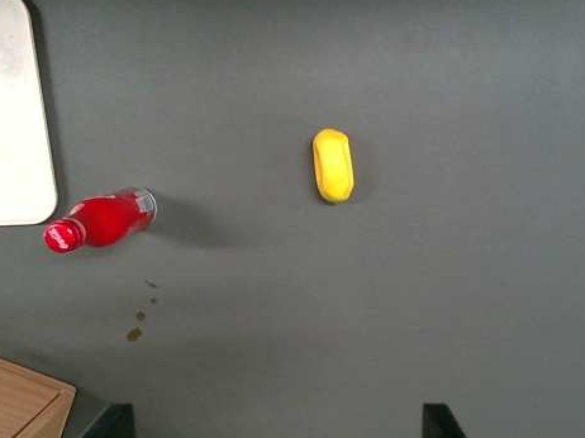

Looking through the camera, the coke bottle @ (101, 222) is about 18.4 in away.
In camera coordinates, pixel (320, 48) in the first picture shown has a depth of 22.3 in.
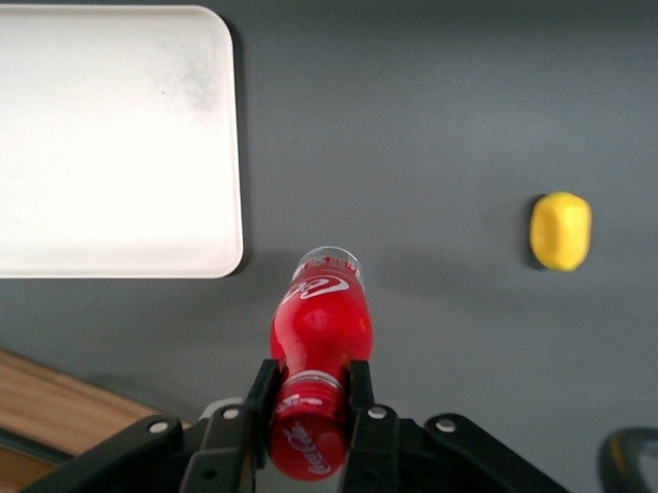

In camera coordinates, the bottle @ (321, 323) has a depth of 6.7 in.
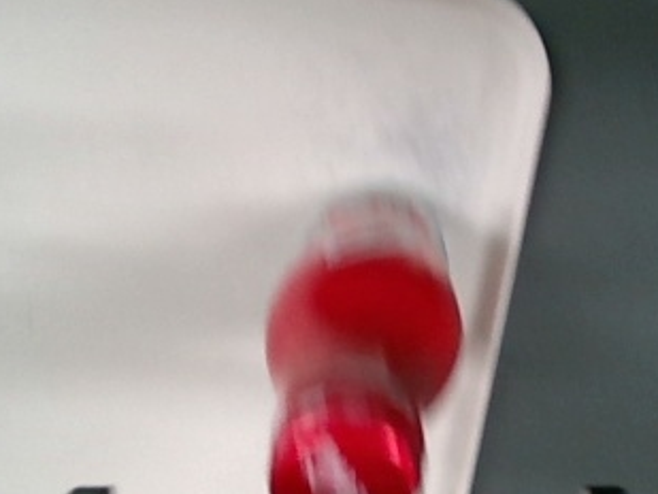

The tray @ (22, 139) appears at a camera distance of 12.7 in.
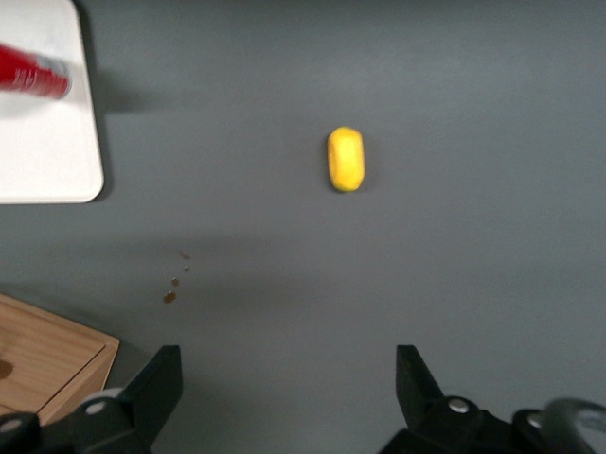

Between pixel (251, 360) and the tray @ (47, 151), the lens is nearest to the tray @ (47, 151).
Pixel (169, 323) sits 22.1 in from the camera.
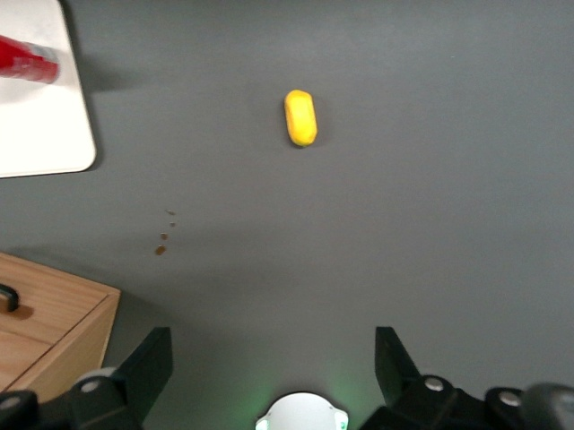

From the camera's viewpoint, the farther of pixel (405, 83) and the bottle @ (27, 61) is pixel (405, 83).
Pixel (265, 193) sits 23.0 in from the camera.
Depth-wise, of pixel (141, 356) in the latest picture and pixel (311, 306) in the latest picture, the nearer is pixel (141, 356) in the latest picture.
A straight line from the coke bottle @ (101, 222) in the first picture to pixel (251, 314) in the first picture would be 9.1 in long.
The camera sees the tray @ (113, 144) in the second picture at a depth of 16.0 in.
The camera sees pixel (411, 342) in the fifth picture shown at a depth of 26.5 in.
